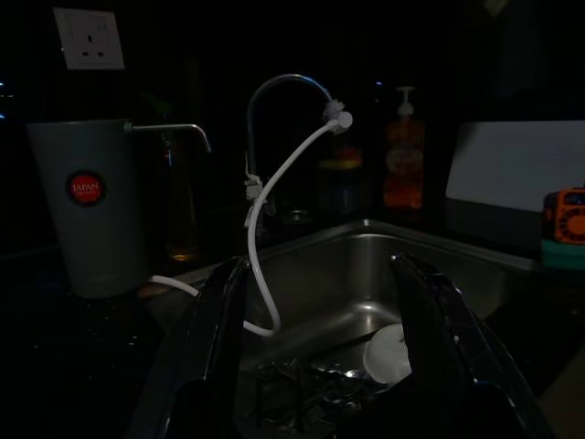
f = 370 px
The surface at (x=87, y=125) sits 444 millimetres from the camera.
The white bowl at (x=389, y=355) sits 649 millimetres from the camera.
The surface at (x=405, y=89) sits 804 millimetres from the camera.
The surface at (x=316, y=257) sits 756 millimetres from the camera.
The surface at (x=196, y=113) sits 669 millimetres from the camera.
